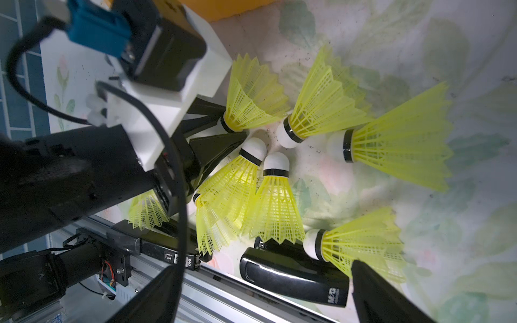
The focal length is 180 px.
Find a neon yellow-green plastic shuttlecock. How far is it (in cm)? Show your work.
Location: (216, 231)
Opposite edges: (196, 224), (231, 222)
Apparent span = √((231 - 196)² + (224 - 222)²) = 35 px
Actual span ≈ 3.9 cm
Distance = focal length × actual span / apparent span = 180 × 3.9 / 35 = 20.1 cm
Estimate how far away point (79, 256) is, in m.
0.336
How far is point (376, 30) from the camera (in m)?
0.151
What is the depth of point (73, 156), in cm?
10.5
